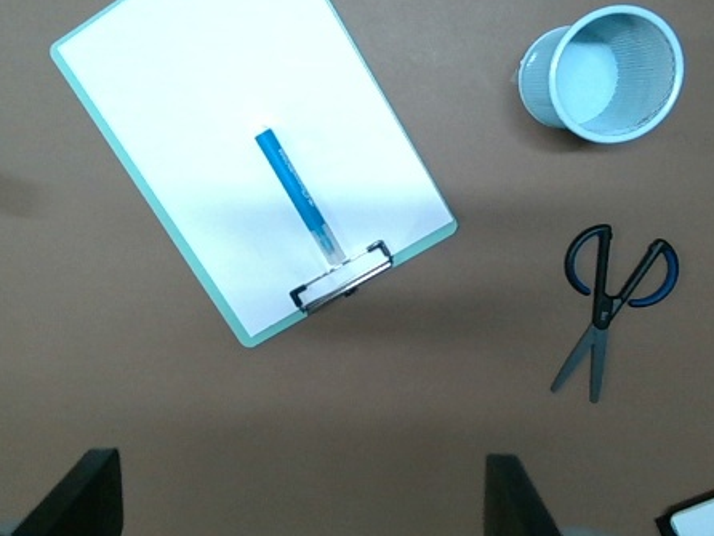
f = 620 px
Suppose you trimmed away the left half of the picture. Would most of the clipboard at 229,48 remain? No.
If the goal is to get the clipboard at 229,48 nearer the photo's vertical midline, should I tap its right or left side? Left.
